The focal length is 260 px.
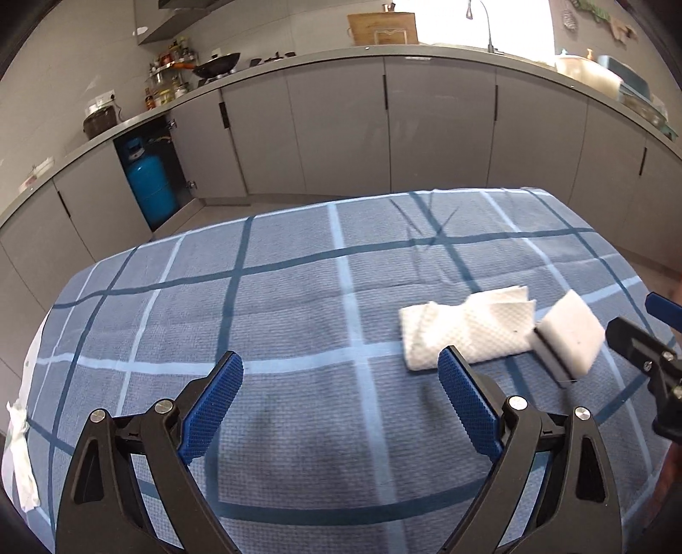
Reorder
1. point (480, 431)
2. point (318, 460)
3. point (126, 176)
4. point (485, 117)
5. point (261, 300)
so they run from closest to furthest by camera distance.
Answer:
point (480, 431) → point (318, 460) → point (261, 300) → point (485, 117) → point (126, 176)

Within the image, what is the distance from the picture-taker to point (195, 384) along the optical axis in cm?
8.1

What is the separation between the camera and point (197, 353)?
184 millimetres

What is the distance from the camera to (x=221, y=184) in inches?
55.33

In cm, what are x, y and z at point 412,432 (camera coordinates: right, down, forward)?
(4.3, 8.7, 12.8)

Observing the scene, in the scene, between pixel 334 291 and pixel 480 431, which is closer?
pixel 480 431

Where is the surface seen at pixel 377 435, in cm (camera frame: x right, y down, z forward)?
(2.2, 8.9, 13.0)

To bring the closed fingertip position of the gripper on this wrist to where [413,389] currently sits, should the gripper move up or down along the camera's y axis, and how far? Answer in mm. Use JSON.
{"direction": "down", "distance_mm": 33}

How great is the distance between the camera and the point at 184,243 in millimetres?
304

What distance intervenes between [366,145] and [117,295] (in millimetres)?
1041

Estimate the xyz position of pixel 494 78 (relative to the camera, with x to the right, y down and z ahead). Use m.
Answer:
(0.570, -0.732, 0.615)

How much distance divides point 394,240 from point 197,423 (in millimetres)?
224

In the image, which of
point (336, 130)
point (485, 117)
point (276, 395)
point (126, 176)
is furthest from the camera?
point (126, 176)

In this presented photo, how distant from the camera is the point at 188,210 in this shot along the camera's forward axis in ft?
4.97

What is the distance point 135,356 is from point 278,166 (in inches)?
48.00

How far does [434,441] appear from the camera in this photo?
122 mm

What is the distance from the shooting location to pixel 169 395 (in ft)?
0.51

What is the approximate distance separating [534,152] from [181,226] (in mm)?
1962

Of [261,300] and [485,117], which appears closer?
[261,300]

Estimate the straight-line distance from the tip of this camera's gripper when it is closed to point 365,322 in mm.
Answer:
59

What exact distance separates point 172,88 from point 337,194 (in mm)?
1691

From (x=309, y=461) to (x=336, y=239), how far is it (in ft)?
0.66

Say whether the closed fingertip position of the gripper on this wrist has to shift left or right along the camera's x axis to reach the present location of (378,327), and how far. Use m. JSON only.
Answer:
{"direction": "right", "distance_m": 0.029}

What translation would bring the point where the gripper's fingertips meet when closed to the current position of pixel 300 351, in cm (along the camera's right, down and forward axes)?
(-2.6, 1.5, 4.7)

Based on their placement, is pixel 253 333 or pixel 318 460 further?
pixel 253 333

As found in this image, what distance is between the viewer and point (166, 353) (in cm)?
18.5

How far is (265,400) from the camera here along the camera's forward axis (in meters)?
0.15
